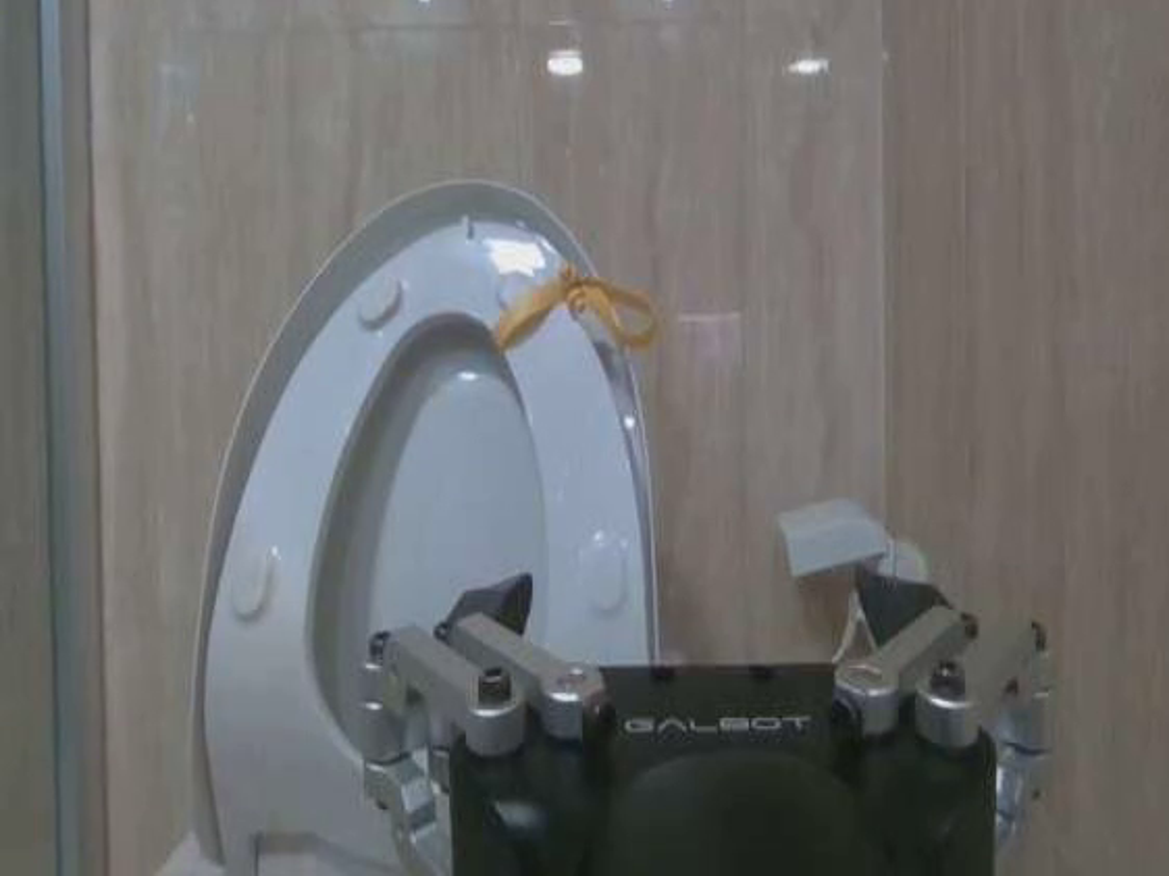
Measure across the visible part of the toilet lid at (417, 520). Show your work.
Real span ≈ 38.9 cm
Opposite edges: (213, 520), (650, 520)
Span in the image = 650 - 213 = 437 px
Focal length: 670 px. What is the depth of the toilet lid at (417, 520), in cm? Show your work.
Distance from the camera = focal length * real span / span in the image = 670 * 38.9 / 437 = 59.6 cm
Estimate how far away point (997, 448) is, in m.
0.583
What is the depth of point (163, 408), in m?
0.900
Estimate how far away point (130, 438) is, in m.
0.899
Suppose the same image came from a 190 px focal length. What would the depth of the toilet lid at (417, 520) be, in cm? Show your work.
Distance from the camera = focal length * real span / span in the image = 190 * 38.9 / 437 = 16.9 cm
